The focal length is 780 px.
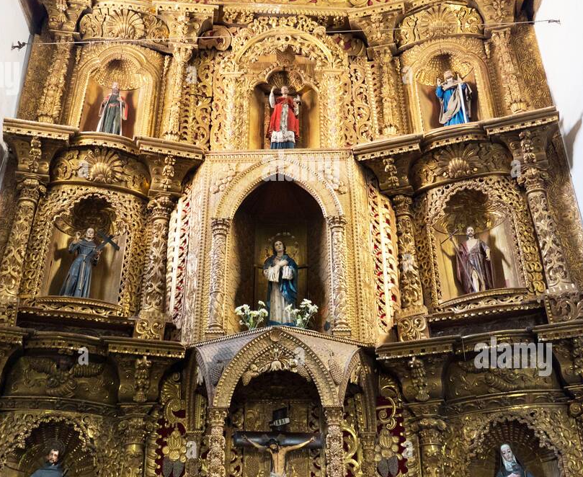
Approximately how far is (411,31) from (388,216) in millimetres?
4054

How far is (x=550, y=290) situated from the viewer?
1155cm

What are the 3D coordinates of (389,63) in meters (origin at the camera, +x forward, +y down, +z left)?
(14.85, -3.40, -1.90)

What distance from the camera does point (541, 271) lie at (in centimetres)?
1208

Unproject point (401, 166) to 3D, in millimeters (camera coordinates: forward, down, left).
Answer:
(13396, -1259, -1915)

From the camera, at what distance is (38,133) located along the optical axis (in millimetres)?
13101

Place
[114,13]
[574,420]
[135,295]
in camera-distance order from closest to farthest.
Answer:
[574,420] < [135,295] < [114,13]

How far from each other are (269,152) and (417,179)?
2644 mm

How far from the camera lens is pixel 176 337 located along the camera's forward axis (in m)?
12.1

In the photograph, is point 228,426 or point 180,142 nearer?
point 228,426

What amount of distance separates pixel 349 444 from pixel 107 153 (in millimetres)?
6435

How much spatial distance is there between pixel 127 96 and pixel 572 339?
364 inches

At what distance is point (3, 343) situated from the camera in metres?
11.1

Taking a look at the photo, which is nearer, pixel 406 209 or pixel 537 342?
pixel 537 342

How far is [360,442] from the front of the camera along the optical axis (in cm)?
1131

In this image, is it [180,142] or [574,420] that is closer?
[574,420]

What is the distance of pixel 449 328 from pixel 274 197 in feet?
13.0

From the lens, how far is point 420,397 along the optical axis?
1131 centimetres

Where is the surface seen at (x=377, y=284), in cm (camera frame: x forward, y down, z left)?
(1266, 74, -141)

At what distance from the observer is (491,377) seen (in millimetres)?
11313

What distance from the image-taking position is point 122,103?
14632mm

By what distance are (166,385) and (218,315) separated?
1291mm

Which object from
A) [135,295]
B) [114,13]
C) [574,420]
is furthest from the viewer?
[114,13]
